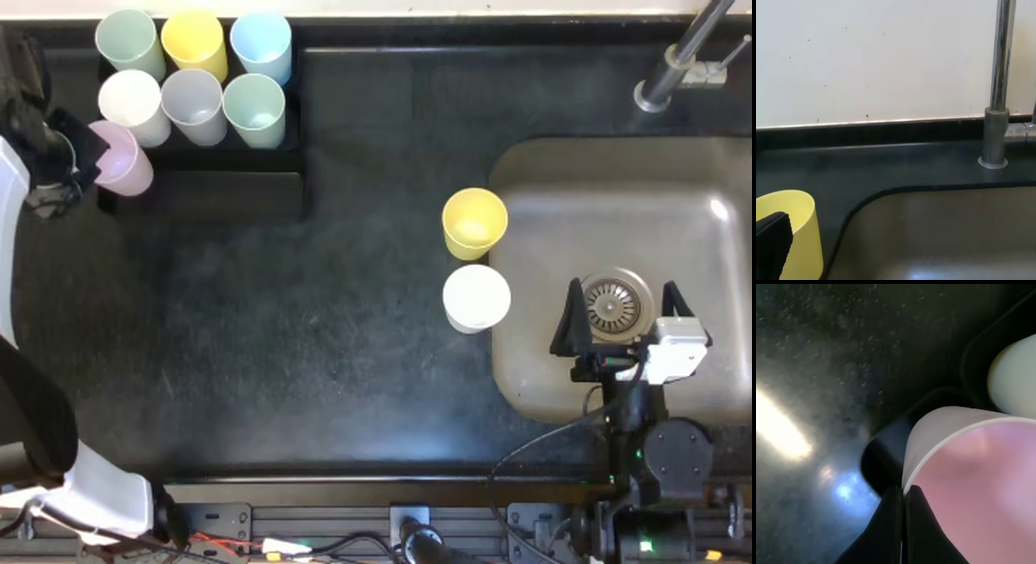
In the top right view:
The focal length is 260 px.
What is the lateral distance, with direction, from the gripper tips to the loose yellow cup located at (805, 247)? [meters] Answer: left by 0.097 m
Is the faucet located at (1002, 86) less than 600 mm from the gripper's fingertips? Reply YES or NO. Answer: YES
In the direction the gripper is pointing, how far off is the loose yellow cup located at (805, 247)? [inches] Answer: 3.1 in
